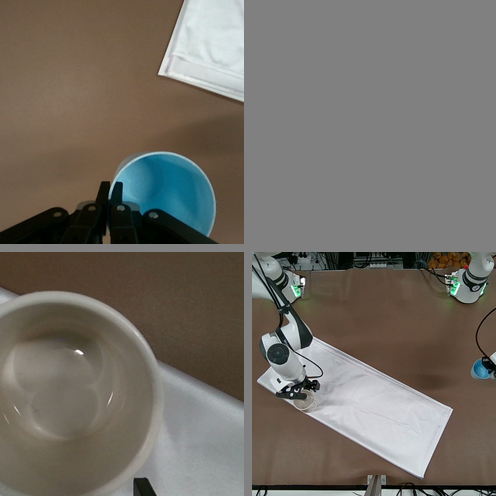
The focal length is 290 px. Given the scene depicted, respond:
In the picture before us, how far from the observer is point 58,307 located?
0.479 ft

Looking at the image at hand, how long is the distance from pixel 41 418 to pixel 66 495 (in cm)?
8.0

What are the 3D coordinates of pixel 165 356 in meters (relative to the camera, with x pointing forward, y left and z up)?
(0.220, -0.031, 0.013)

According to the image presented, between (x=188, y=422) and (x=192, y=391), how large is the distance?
23 millimetres

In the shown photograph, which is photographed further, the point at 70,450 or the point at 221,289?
the point at 221,289

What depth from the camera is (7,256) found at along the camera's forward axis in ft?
0.640

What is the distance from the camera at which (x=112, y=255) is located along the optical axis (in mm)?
210

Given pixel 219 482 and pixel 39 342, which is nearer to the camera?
pixel 39 342

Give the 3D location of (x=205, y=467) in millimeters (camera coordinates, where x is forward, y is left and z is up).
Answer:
(224, -62, -70)

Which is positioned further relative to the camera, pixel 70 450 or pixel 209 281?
pixel 209 281

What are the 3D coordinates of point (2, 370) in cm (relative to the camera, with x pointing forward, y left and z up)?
(18.9, 8.2, 0.2)

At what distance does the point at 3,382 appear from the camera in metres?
0.189

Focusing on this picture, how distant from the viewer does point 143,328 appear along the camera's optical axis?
0.216m

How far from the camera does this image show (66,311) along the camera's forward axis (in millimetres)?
153

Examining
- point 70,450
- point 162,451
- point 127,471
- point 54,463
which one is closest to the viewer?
point 127,471

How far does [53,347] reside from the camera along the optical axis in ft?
0.652

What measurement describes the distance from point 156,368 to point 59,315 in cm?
6.2

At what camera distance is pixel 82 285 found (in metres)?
0.206

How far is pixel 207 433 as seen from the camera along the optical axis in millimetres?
224

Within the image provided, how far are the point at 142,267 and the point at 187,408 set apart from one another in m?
0.108

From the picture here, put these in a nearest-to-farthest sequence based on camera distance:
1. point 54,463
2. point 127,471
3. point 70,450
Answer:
point 127,471 → point 54,463 → point 70,450

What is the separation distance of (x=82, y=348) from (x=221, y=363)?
106mm
